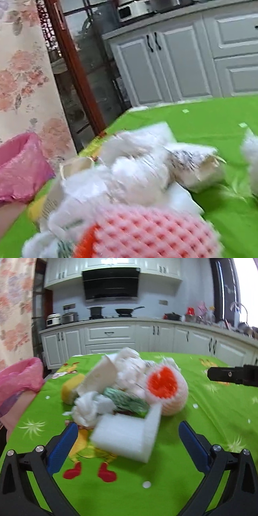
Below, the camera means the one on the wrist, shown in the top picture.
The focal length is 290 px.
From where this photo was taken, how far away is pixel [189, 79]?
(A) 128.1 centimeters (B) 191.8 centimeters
B
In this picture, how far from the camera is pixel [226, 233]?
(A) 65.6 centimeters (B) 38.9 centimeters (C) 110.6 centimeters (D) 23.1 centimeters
D
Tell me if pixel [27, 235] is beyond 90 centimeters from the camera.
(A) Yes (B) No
B
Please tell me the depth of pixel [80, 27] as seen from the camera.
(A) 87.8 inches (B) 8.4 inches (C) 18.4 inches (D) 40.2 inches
A
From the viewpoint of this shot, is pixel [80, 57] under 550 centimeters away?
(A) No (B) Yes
B
